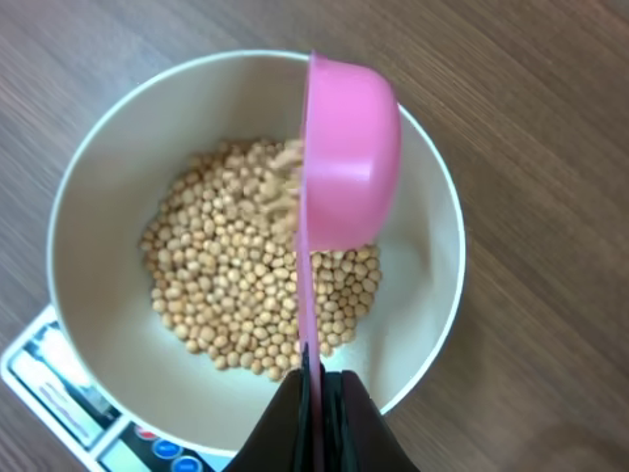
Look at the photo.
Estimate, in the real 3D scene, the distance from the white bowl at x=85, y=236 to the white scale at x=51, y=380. 10.5 centimeters
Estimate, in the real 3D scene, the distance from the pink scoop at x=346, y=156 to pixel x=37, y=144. 25.4 centimeters
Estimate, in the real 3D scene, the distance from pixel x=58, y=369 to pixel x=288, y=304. 13.5 centimeters
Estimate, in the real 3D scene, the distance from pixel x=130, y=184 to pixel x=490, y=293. 22.4 centimeters
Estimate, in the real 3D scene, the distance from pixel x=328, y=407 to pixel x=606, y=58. 37.1 centimeters
